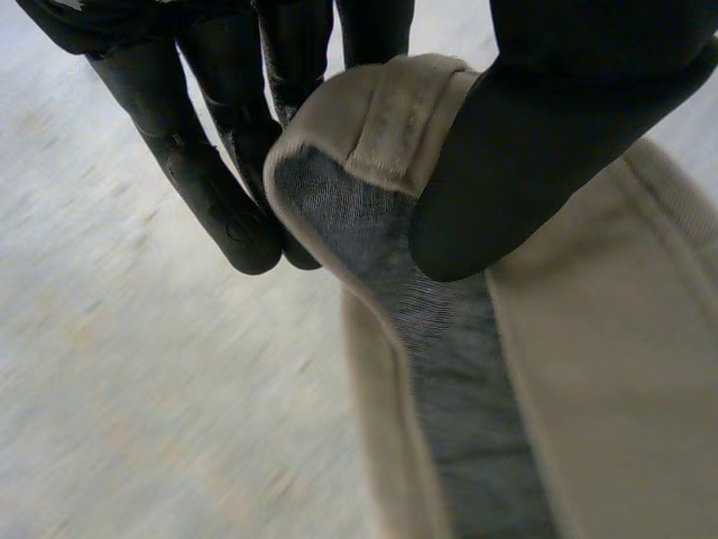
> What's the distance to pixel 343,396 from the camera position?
555 mm
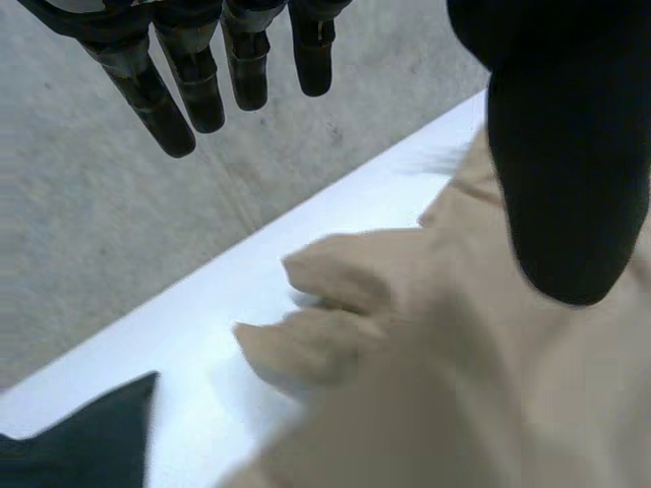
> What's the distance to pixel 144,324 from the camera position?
536 mm
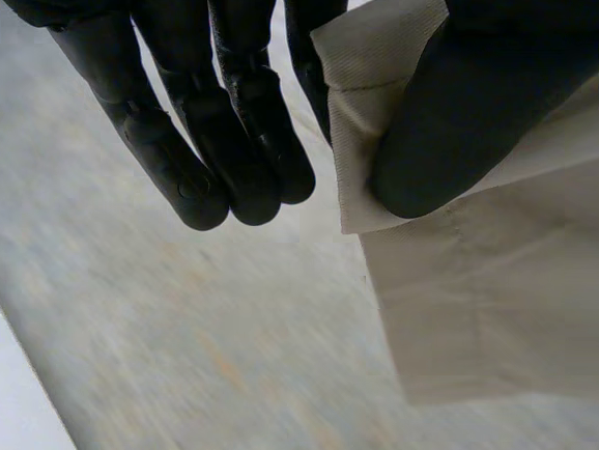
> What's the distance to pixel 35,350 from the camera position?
621 mm
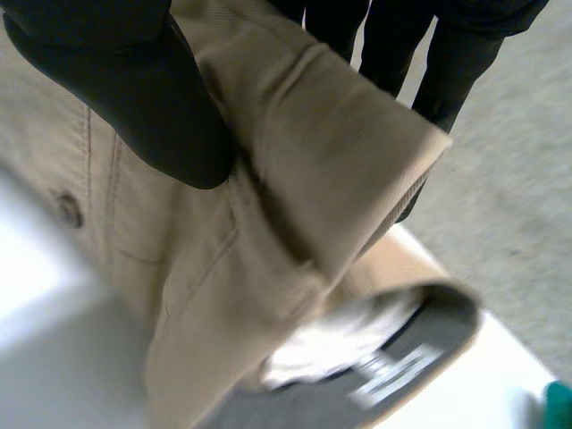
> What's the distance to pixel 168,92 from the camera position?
68 mm
